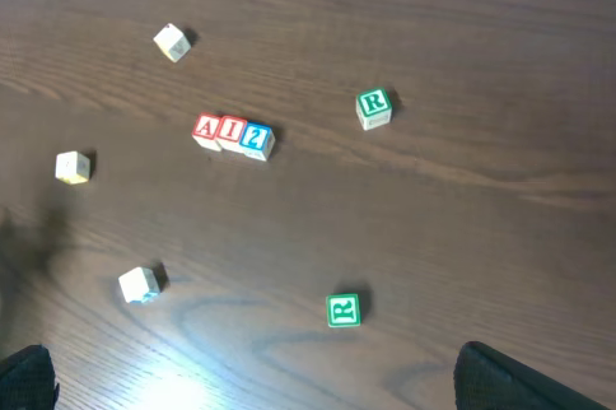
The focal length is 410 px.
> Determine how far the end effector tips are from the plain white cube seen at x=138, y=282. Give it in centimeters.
38.5 centimeters
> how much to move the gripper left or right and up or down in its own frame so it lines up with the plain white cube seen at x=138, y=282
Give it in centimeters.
Left 12.4 centimeters; down 17.7 centimeters
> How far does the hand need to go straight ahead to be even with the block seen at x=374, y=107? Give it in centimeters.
38.0 centimeters
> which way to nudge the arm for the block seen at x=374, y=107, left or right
Right
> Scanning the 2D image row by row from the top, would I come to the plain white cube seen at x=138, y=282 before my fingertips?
Yes
